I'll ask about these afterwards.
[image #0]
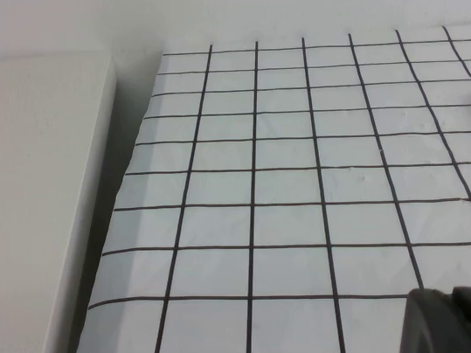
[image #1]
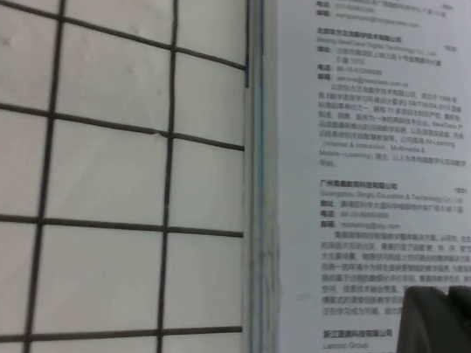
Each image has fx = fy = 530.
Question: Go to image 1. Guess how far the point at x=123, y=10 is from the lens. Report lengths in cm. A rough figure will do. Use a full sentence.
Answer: The distance between the camera and the point at x=123, y=10 comes out to 25 centimeters.

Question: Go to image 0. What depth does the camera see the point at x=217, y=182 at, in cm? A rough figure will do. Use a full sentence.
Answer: Relative to the camera, the point at x=217, y=182 sits at a depth of 39 centimeters.

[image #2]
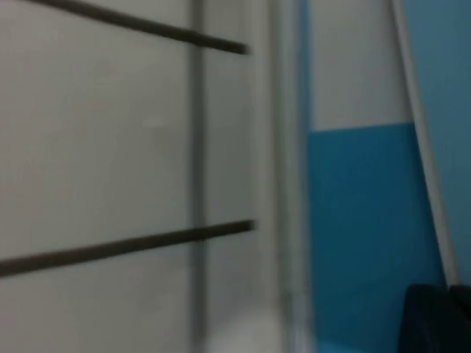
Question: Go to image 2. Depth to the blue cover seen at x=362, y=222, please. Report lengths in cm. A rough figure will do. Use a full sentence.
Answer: The depth of the blue cover seen at x=362, y=222 is 13 centimeters.

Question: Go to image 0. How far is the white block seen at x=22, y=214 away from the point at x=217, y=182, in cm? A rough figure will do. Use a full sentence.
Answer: The estimated distance from the point at x=217, y=182 to the white block seen at x=22, y=214 is 14 centimeters.

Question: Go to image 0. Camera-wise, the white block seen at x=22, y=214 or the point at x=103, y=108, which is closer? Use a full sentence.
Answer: Between the white block seen at x=22, y=214 and the point at x=103, y=108, the one more in the foreground is the white block seen at x=22, y=214.

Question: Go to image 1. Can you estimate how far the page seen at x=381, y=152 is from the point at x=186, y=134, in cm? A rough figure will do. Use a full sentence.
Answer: The straight-line distance between the point at x=186, y=134 and the page seen at x=381, y=152 is 13 centimeters.

